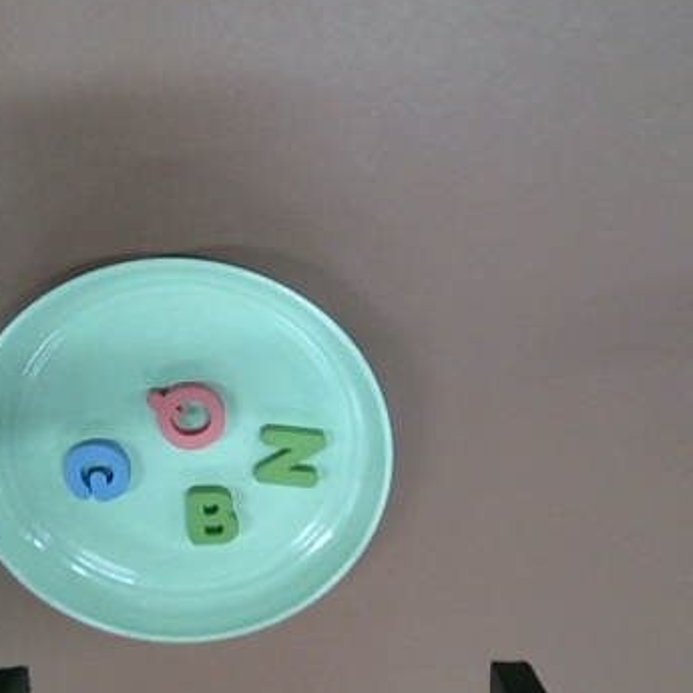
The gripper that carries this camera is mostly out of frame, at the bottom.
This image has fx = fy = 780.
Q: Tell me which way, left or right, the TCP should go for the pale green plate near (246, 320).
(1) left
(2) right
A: (1)
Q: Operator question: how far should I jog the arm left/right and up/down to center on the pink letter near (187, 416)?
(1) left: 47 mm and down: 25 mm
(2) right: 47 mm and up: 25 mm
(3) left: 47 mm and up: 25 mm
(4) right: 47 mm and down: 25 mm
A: (3)
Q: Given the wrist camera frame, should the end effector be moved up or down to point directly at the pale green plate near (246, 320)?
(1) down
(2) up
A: (2)
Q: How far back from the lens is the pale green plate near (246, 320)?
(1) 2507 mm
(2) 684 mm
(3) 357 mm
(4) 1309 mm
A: (3)
